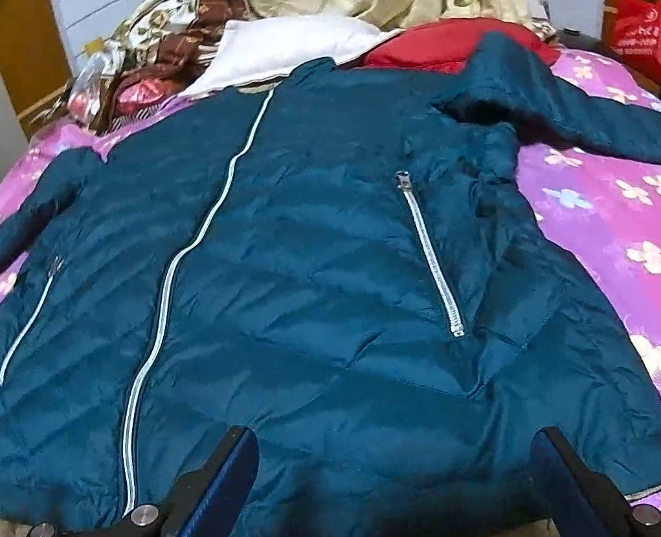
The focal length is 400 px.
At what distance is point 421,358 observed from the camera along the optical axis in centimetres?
18.5

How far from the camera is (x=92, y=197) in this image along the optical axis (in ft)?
1.389

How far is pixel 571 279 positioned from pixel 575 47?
111.3 centimetres

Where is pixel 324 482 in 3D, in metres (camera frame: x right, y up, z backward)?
(-0.005, -0.088, -0.148)

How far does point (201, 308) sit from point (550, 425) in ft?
0.657

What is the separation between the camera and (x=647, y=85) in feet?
2.520

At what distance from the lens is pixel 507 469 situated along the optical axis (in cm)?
13.7

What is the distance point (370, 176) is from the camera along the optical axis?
29.4 centimetres

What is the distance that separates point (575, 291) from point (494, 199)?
10.2 cm

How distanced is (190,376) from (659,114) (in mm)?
640

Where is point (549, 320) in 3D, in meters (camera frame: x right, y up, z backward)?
(0.110, -0.024, -0.177)

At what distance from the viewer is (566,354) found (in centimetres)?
15.9

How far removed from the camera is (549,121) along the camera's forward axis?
364 mm

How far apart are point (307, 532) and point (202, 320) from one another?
135 mm

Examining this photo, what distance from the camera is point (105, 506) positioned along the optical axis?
0.155 metres

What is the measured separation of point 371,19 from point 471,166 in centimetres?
80.7

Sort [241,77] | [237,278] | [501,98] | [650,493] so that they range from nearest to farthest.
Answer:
[650,493] < [237,278] < [501,98] < [241,77]

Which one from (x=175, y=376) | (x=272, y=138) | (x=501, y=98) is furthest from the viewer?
(x=272, y=138)

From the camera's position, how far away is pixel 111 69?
0.841 meters

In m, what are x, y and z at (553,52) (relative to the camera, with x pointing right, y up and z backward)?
(0.424, 0.463, -0.635)

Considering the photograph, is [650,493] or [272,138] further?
[272,138]

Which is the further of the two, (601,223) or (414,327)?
(601,223)
